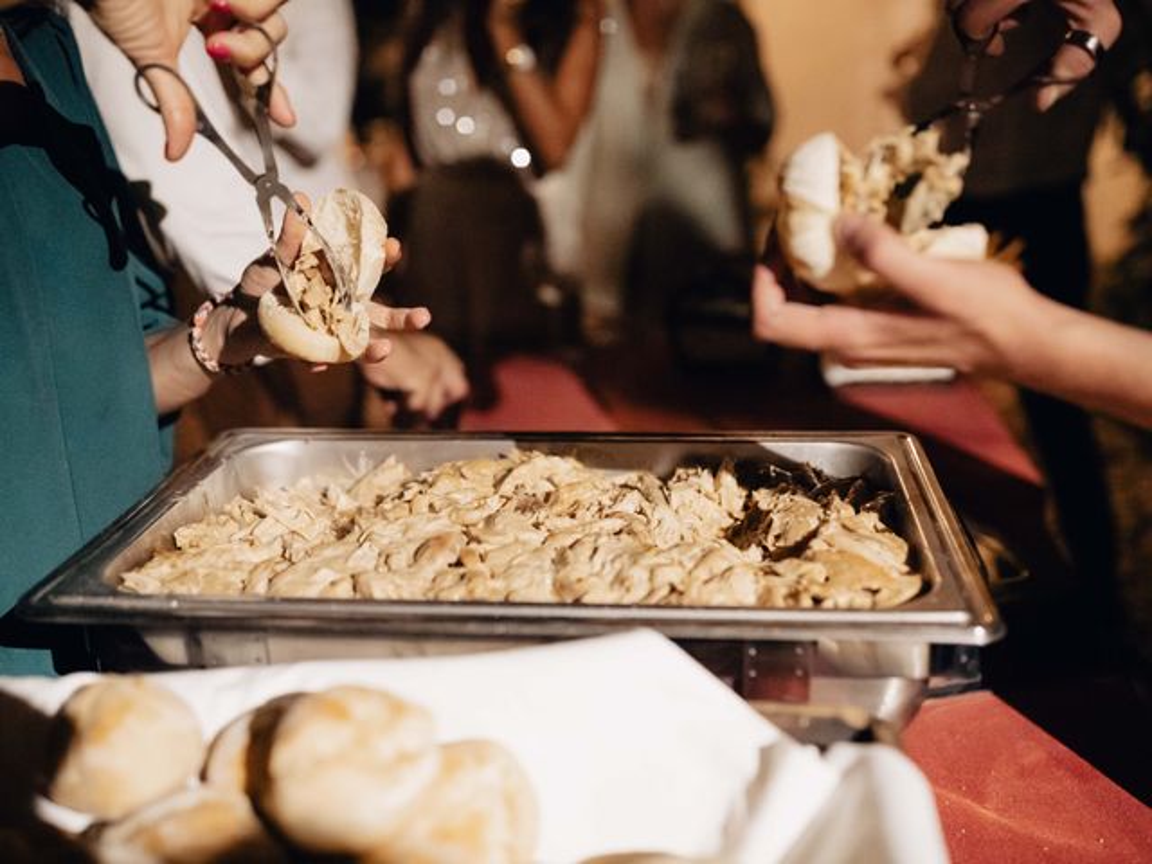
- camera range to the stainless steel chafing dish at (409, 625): 602 millimeters
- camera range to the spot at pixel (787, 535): 714 millimeters
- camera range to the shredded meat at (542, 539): 723 millimeters
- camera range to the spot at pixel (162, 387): 868 millimeters
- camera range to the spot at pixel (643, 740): 568 millimeters
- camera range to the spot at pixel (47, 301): 774 millimeters
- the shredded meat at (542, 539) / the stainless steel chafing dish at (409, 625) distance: 142 millimeters
